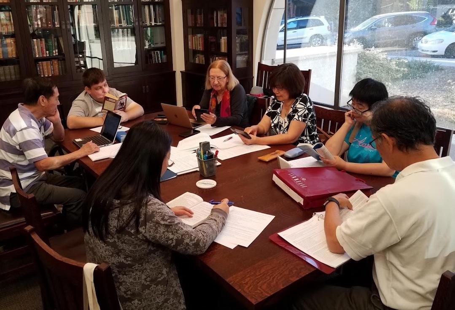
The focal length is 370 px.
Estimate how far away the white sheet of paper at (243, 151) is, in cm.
221.5
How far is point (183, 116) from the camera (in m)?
2.705
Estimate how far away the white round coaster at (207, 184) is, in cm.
174.4
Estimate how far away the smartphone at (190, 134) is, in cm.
253.9
